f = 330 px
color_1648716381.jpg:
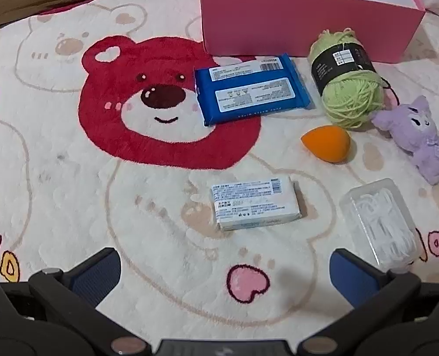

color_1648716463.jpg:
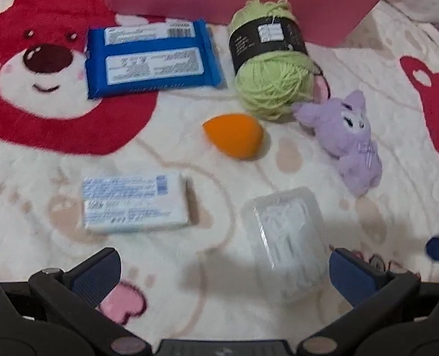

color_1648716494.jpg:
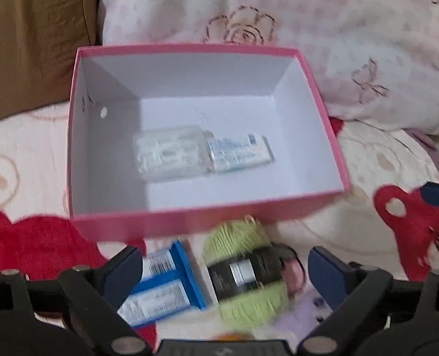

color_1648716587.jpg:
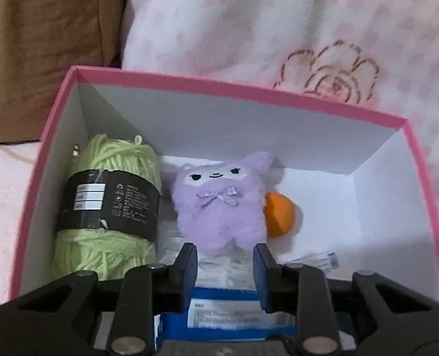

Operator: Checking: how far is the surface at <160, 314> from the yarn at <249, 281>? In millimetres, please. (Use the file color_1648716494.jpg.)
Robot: Approximately 104 mm.
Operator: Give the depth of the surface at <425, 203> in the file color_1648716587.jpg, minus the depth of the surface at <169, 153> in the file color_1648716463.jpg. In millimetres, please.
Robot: -55 mm.
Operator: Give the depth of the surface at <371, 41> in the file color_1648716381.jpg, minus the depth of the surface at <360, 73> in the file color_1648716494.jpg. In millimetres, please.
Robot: -68 mm.
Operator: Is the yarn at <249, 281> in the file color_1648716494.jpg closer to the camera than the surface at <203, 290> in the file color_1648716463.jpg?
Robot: No.
